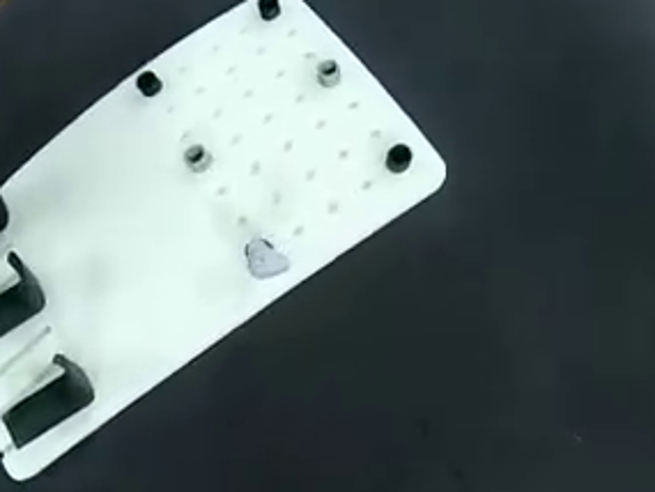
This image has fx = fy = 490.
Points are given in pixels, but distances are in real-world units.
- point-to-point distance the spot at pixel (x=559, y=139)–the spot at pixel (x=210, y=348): 21.6 cm
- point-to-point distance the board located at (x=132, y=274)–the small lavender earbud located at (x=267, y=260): 8.4 cm
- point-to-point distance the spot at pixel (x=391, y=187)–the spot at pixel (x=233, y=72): 10.9 cm
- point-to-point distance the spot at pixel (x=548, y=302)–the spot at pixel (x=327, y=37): 18.4 cm
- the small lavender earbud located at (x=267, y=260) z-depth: 20.1 cm
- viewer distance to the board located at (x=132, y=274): 23.6 cm
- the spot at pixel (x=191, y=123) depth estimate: 25.1 cm
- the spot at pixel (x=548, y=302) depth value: 22.6 cm
